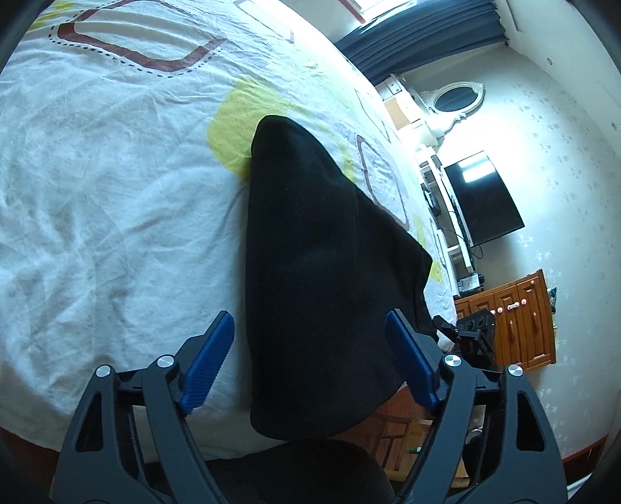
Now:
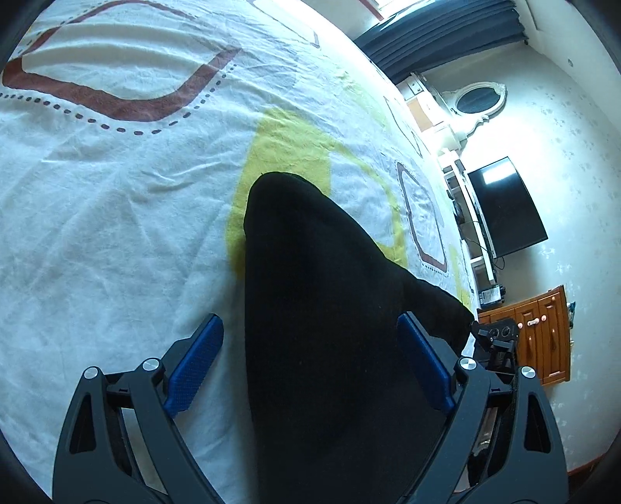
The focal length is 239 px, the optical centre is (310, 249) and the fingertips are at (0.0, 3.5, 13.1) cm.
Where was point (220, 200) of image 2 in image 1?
[206, 114]
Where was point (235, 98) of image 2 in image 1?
[220, 67]
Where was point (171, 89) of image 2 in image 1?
[180, 57]
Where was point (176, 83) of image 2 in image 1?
[182, 54]
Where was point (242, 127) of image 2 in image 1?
[224, 83]
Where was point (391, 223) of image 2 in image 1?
[343, 168]
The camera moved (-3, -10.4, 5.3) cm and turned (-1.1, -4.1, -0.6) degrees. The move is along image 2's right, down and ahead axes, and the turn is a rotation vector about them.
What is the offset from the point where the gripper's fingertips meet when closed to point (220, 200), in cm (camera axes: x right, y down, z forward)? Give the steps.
Same point in image 1: (206, 114)
Lens distortion: too large to triangulate
Estimated depth ≈ 13.6 cm
Right of the camera ≈ -5.4 cm
Down from the camera ≈ -3.0 cm
From the fingertips = (right, down, depth) − fingertips = (-5.4, -3.0, 13.6) − (0.0, 3.5, 13.1) = (-5.4, -6.5, 0.5) cm
Is that point where the fingertips would close? no
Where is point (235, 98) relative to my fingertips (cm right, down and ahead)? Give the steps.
Same point in image 1: (220, 67)
Lens distortion: too large to triangulate
Estimated depth ≈ 17.2 cm
Right of the camera ≈ -6.5 cm
Down from the camera ≈ -13.3 cm
From the fingertips = (right, down, depth) − fingertips = (-6.5, -13.3, 17.2) − (0.0, 3.5, 13.1) = (-6.5, -16.8, 4.1) cm
Is that point where the fingertips would close? no
